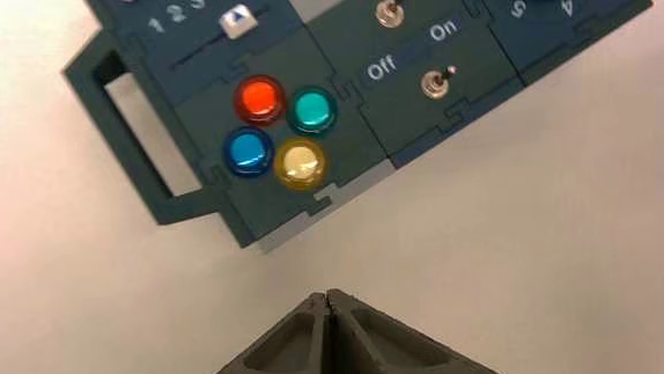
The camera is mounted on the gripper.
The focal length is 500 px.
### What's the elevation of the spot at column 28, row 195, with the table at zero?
Approximately 0.0 centimetres

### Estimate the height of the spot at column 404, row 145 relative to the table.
Approximately 8.6 centimetres

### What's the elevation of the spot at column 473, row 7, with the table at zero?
Approximately 8.6 centimetres

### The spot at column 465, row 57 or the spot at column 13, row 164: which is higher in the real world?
The spot at column 465, row 57

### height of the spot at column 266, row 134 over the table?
Approximately 8.8 centimetres

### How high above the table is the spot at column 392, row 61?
Approximately 8.6 centimetres

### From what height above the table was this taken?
Approximately 40.0 centimetres

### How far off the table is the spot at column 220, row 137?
Approximately 8.6 centimetres

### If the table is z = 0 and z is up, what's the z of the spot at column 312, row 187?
Approximately 8.7 centimetres

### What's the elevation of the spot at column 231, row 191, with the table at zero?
Approximately 8.6 centimetres

